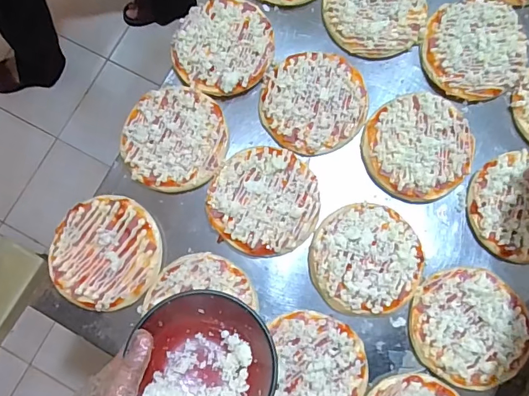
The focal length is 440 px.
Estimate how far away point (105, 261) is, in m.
0.582
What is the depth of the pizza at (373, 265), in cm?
57.7
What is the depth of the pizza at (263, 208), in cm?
58.9
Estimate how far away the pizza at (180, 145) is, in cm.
61.1
